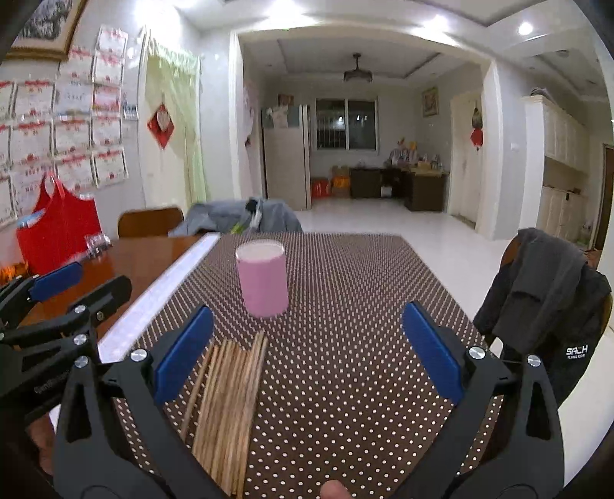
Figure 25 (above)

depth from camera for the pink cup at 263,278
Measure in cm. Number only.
36
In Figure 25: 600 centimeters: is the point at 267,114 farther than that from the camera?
Nope
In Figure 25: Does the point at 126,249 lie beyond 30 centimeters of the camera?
Yep
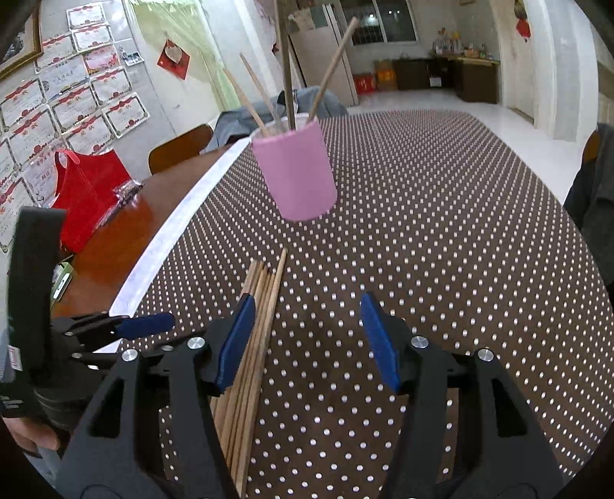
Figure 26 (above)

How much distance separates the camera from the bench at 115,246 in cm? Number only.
42
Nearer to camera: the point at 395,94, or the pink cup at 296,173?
pink cup at 296,173
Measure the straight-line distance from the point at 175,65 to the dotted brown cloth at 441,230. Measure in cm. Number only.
200
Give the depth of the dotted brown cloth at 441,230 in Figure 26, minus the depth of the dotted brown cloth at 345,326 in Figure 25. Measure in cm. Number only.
-15
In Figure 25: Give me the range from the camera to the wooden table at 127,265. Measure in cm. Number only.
56
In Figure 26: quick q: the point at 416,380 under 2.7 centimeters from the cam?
Nope
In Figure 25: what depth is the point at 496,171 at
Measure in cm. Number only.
200
